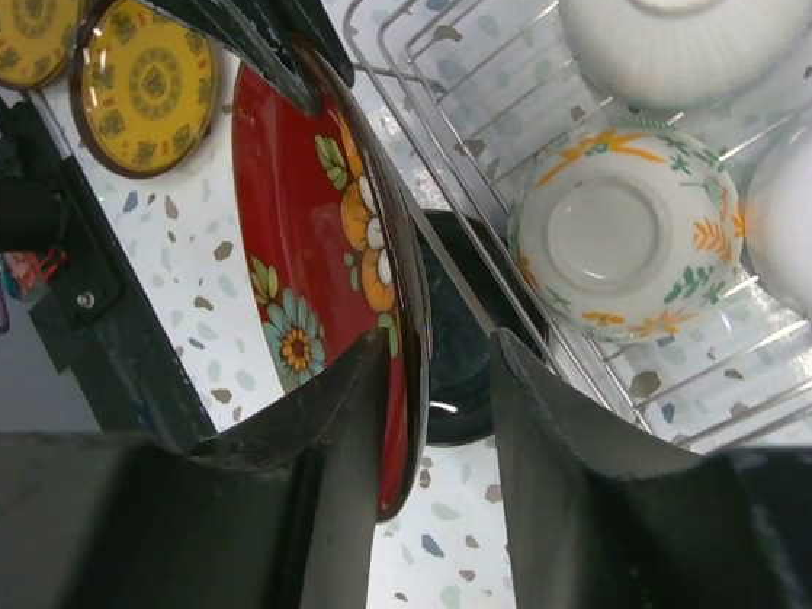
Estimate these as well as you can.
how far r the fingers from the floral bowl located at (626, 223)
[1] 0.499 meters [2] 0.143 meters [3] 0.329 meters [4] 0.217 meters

2

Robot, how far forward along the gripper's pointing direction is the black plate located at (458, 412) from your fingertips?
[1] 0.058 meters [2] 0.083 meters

2

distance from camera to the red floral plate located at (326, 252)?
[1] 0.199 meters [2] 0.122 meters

1

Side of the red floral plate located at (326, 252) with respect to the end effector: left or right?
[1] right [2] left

2

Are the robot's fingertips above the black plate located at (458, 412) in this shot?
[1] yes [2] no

1

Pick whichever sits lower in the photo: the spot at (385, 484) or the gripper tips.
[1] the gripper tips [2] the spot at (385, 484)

2

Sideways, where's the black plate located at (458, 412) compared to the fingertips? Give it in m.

right by 0.011 meters

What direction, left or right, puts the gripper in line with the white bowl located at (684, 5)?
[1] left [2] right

2

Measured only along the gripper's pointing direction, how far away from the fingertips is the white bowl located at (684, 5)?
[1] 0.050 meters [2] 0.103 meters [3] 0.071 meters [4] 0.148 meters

4

